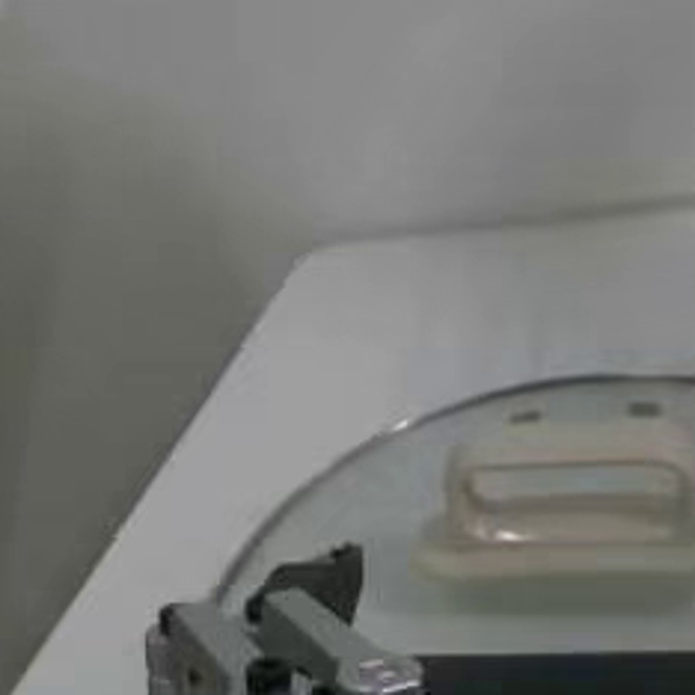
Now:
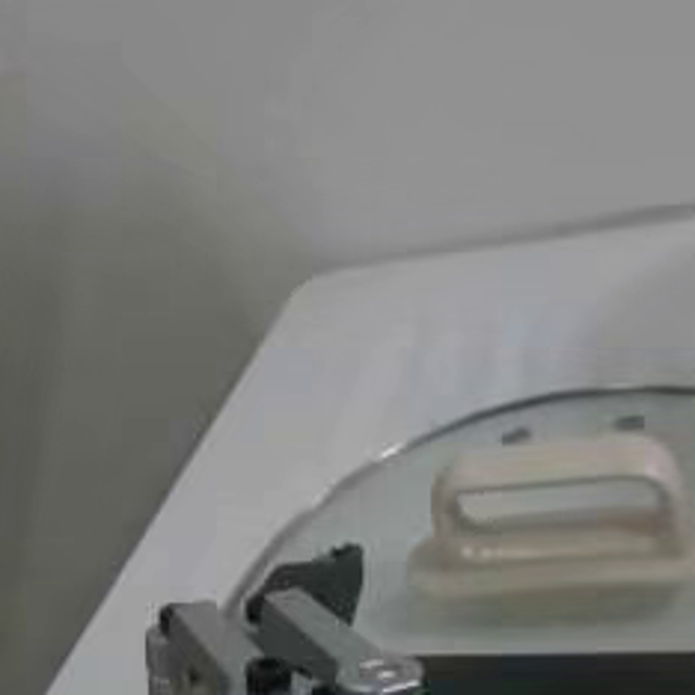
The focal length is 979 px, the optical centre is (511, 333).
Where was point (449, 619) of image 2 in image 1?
[455, 602]
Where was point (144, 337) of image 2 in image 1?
[141, 303]
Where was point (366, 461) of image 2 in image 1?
[375, 434]
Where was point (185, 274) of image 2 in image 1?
[187, 241]
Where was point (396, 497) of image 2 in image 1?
[401, 475]
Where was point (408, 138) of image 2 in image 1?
[422, 112]
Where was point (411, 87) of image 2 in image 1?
[428, 61]
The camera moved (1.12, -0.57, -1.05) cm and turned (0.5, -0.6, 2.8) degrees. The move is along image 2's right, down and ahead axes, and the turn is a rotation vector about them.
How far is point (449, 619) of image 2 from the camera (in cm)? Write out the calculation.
Match in image 1: (455, 602)
Lens distortion: small
Corrected for the turn = (455, 602) rotated by (-0.5, 0.6, -2.8) degrees = (479, 613)
Parallax in x = 479 - 449 = 30 px
Pixels from centre = 479 - 511 = -32 px
Depth = (focal length × move right - pixels from centre × move ahead) / parallax = (979 × 1.12 - (-32) × (-1.05)) / 30 = (1096.48 - 33.6) / 30 = 1062.88 / 30 = 35.4 cm
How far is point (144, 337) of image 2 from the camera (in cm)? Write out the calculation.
Match in image 1: (141, 303)
Lens distortion: small
Corrected for the turn = (141, 303) rotated by (-0.5, 0.6, -2.8) degrees = (152, 329)
Parallax in x = 152 - 144 = 8 px, too small to triangulate
Estimated depth ≈ 74.1 cm
